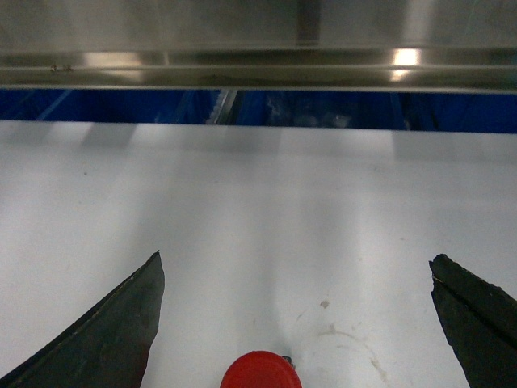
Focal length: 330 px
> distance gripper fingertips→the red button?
~0.070 m
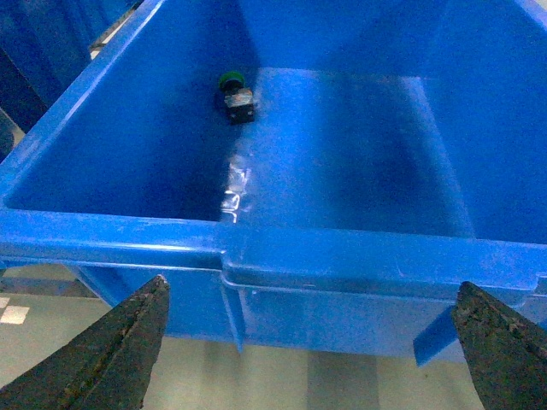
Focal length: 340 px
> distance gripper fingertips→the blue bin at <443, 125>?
~0.443 m
